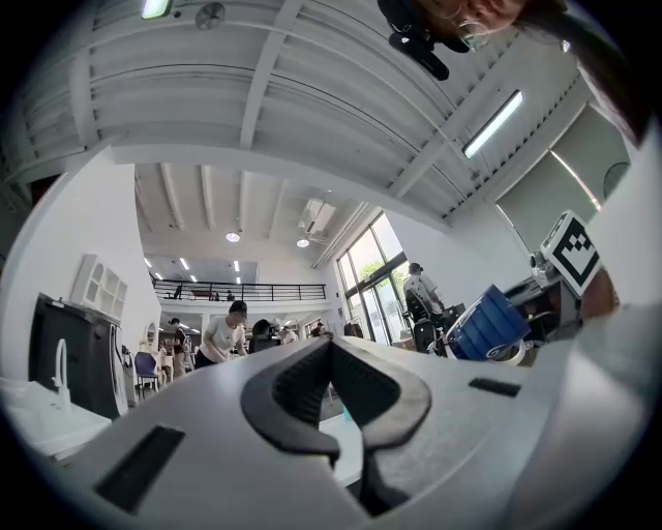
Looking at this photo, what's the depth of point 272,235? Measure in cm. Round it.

713 cm

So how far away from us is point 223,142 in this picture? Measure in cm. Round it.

103 cm

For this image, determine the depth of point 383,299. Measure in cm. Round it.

515 cm

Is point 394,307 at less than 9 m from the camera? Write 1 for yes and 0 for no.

1

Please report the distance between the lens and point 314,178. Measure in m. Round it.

1.52 m

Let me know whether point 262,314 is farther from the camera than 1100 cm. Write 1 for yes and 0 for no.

0

